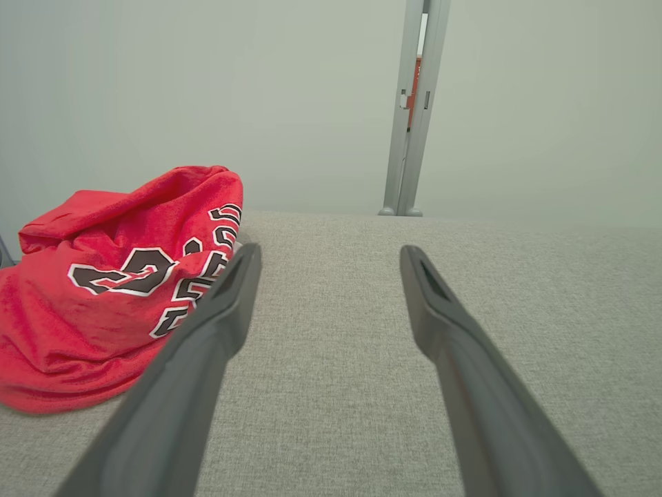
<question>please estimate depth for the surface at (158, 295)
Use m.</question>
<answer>About 0.225 metres</answer>
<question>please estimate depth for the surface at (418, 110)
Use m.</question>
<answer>About 0.684 metres</answer>
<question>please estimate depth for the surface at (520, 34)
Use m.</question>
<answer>About 0.611 metres</answer>
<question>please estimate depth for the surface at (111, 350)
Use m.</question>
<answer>About 0.215 metres</answer>
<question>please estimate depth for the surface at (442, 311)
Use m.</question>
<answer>About 0.078 metres</answer>
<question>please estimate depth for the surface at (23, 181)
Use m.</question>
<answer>About 0.729 metres</answer>
